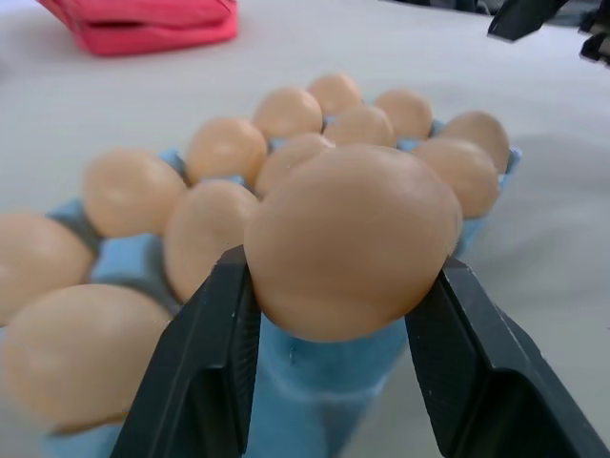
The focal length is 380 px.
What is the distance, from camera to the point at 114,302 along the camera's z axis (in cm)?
10.3

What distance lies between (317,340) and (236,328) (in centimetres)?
2.1

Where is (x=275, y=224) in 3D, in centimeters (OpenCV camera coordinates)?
(-0.6, -0.1, 7.5)

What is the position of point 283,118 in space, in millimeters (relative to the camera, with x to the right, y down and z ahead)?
(-11, -58, 195)

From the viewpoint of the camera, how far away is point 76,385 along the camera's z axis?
8.9 centimetres

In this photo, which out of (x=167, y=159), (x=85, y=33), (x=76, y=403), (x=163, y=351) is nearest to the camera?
(x=163, y=351)

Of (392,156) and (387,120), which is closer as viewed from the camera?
(392,156)

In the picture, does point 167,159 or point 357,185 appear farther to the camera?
point 167,159

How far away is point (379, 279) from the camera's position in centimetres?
7.1

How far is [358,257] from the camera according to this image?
2.79 inches

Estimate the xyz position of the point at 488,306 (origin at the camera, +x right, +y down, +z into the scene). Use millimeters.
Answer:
(33, 14, 67)

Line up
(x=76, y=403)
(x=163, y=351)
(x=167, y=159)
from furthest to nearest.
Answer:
(x=167, y=159) > (x=76, y=403) > (x=163, y=351)

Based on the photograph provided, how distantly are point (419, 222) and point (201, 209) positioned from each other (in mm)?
91

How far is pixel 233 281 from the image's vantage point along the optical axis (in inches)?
2.85

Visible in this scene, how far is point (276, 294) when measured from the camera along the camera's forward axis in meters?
0.07

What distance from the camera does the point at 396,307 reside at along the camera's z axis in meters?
0.07

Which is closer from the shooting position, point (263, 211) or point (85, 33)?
point (263, 211)

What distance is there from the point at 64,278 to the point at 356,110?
15.8 centimetres

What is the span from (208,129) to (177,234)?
0.194 ft

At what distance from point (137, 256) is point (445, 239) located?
106 mm

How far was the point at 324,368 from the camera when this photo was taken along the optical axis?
4.40 inches

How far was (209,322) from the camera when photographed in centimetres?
6.5
